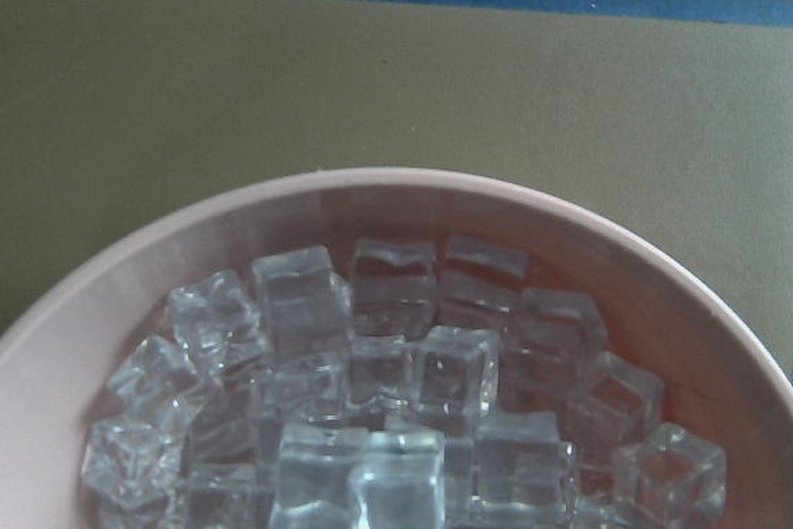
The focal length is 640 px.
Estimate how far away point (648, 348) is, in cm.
17.3
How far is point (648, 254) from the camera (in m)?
0.130
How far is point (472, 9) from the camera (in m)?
0.224
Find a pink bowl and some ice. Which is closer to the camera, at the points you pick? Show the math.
Pink bowl: at (785, 524), depth ≈ 15.0 cm
Ice: at (669, 490), depth ≈ 17.3 cm
Depths: 15.0 < 17.3
Closer: pink bowl
